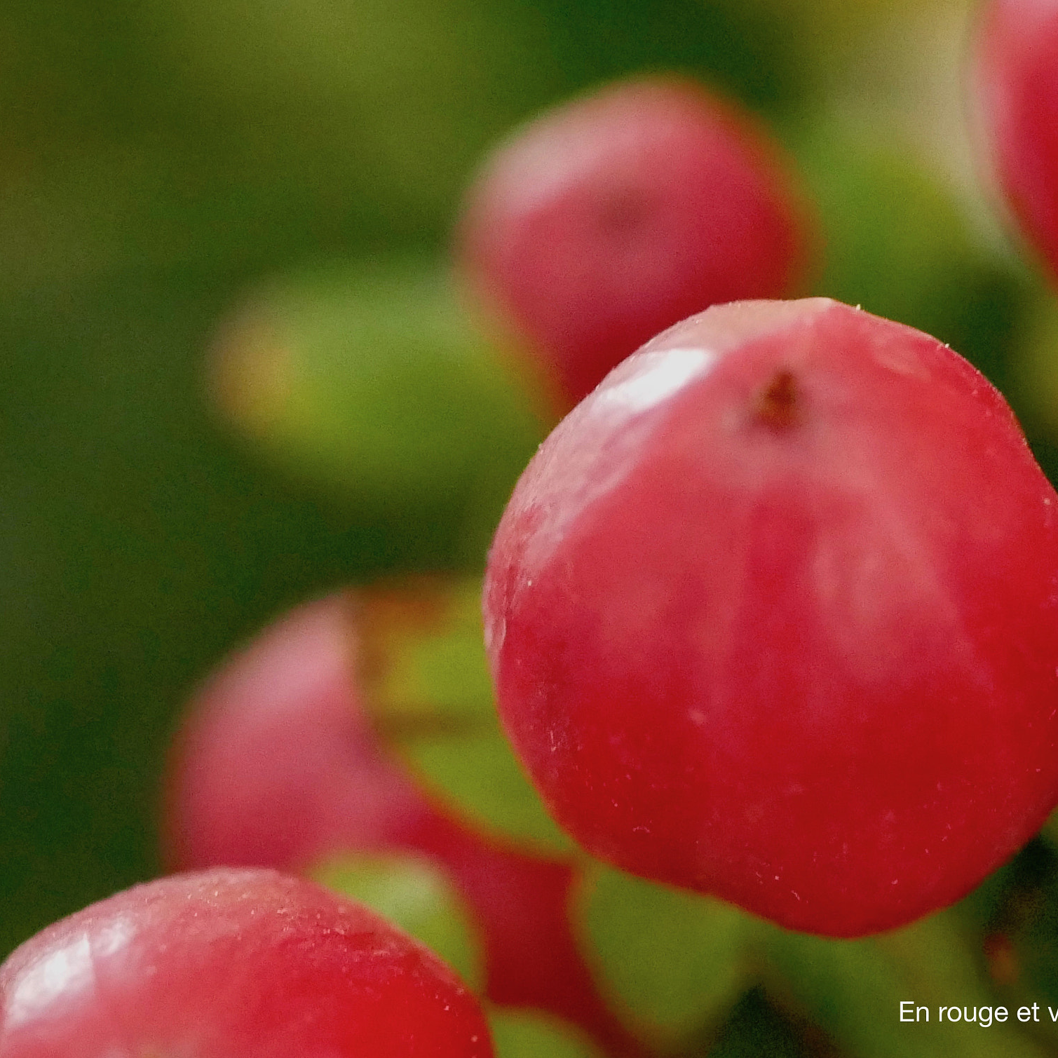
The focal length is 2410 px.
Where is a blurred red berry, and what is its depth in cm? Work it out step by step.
Location: (355, 796)
Endpoints: (205, 688), (640, 1050)
Size in the image = sqrt((640 - 205)^2 + (1050 - 688)^2) = 566 px
Actual size: about 1.0 cm
Depth = focal length * actual size / size in the image = 2410 * 1.0 / 566 = 4.3 cm
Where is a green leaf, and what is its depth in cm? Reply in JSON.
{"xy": [383, 394], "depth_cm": 5.6}
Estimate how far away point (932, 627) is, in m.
0.028
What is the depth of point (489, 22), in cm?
7.7
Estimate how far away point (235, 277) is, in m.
0.072
